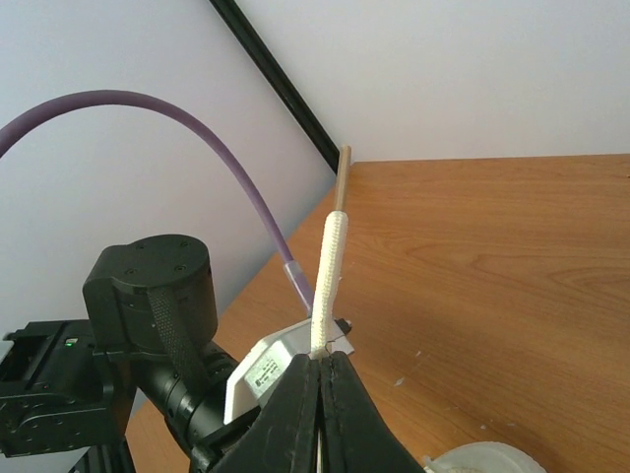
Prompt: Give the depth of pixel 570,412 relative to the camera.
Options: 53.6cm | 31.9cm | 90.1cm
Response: 31.9cm

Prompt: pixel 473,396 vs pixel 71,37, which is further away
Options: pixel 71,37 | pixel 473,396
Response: pixel 71,37

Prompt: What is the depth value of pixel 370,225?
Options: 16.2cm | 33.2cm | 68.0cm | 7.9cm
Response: 68.0cm

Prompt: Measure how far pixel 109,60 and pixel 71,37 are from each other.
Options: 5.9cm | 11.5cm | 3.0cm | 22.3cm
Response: 5.9cm

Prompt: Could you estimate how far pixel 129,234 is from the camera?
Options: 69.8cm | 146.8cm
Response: 69.8cm

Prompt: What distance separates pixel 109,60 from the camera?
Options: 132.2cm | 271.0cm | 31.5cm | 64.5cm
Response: 64.5cm

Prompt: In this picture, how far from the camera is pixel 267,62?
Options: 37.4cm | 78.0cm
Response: 78.0cm

